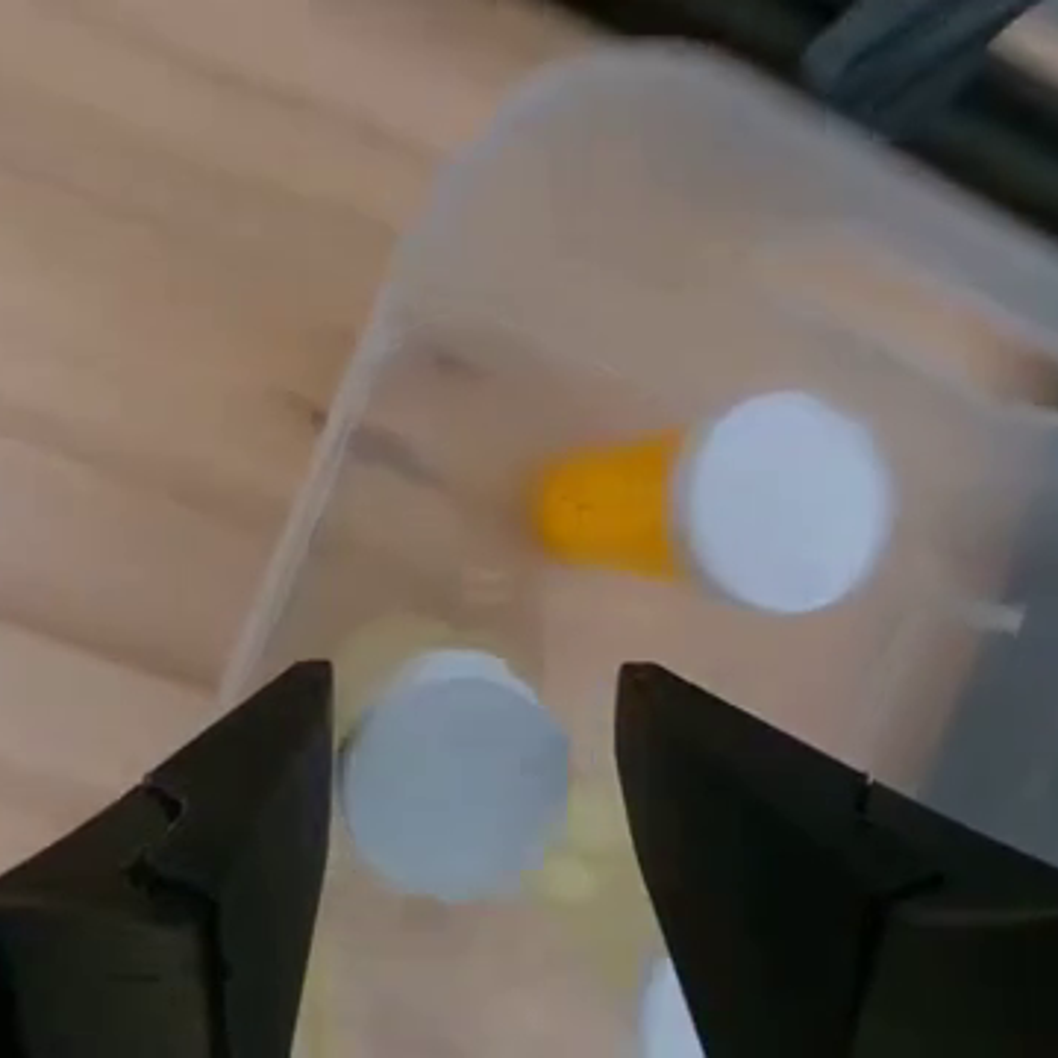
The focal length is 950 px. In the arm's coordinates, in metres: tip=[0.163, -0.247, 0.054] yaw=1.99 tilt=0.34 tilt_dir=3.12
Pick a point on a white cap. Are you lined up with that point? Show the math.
White cap: at (451, 765)
Going straight down, the gripper lands at: (492, 695)
Offset right in the picture ≈ -0.005 m
Offset up in the picture ≈ -0.008 m
Picture right, in the arm's axes = (cos(yaw), sin(yaw)) = (cos(1.99), sin(1.99)) = (-0.407, 0.913)
Picture up, in the arm's axes = (-sin(yaw), cos(yaw)) = (-0.913, -0.407)
Move = offset right * picture right + offset up * picture up = -0.005 * (-0.407, 0.913) + (-0.008) * (-0.913, -0.407) = (0.009, -0.001) m
New position = tip + move = (0.163, -0.247) + (0.009, -0.001) = (0.172, -0.248) m
Length of the move = sqrt(0.009^2 + (-0.001)^2) = 0.009 m
Lined up (within 0.02 m)? 0.009 < 0.02, so yes
